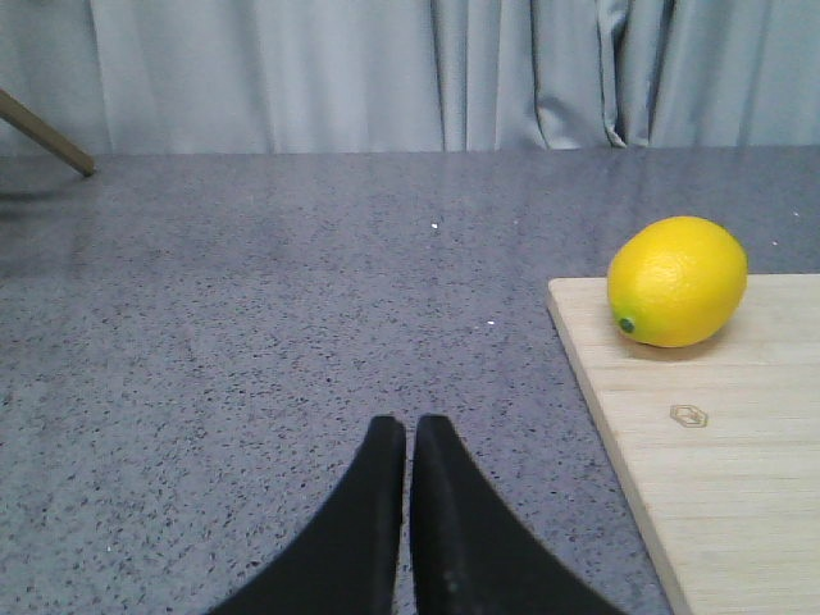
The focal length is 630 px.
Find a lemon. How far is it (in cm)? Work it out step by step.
Pixel: (675, 278)
Edge pixels: (677, 217), (677, 346)
Span in pixels = 346 − 217 = 129 px
Real span ≈ 7.2 cm
Distance from the camera = focal length × real span ÷ span in pixels = 630 × 7.2 ÷ 129 = 35.2 cm
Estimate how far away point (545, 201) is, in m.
0.595
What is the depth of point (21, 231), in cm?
55.3
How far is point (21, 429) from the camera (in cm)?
33.5
